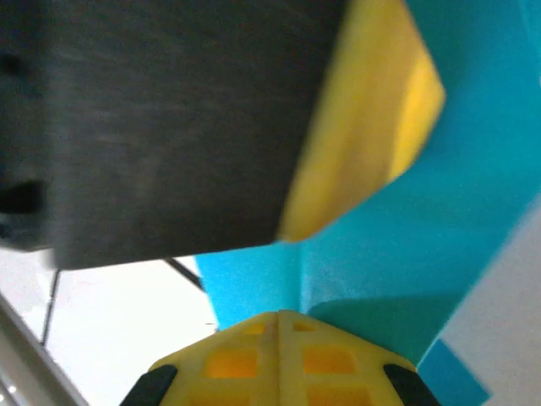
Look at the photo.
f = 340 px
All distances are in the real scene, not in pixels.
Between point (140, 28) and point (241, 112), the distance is 13 mm.
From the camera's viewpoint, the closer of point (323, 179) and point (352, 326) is point (323, 179).
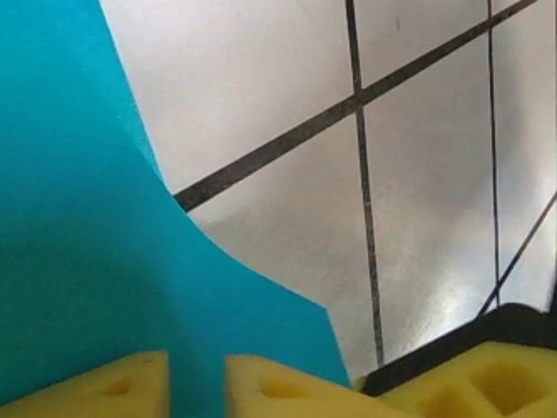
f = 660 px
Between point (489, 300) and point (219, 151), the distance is 177 mm.
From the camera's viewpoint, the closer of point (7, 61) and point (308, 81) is point (7, 61).
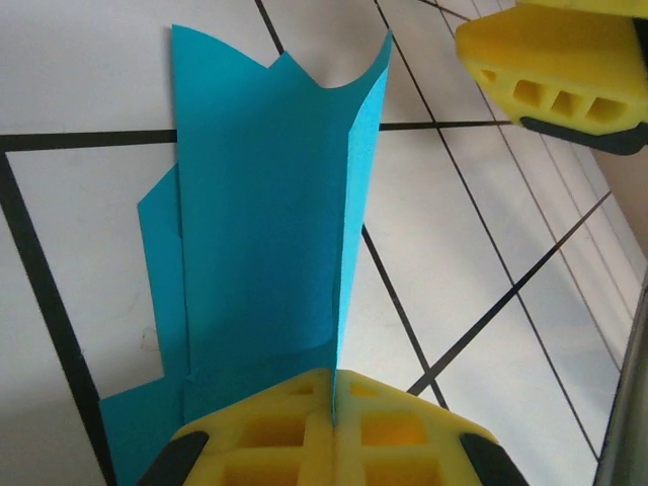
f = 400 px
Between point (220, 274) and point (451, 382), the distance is 100 mm.
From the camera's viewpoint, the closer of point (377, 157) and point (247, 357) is point (247, 357).
